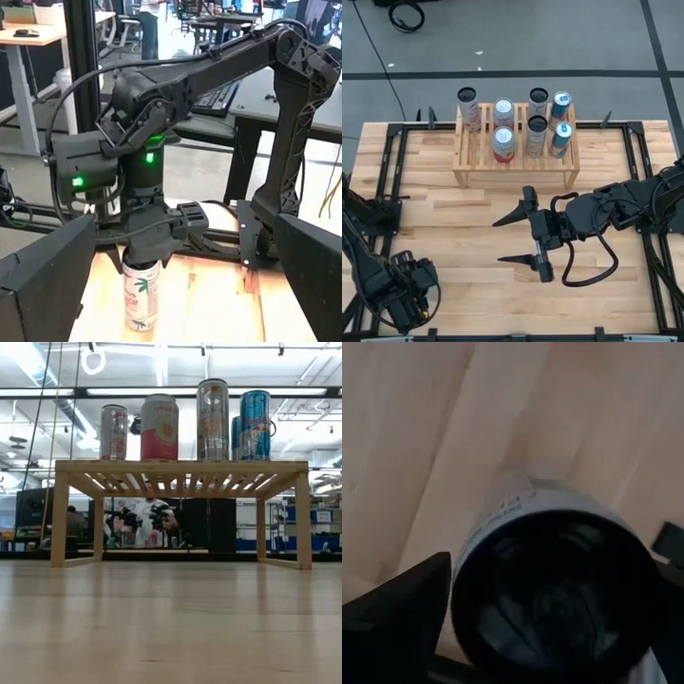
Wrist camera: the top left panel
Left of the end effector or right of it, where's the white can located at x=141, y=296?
Left.
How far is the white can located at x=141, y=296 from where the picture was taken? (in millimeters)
454 mm.
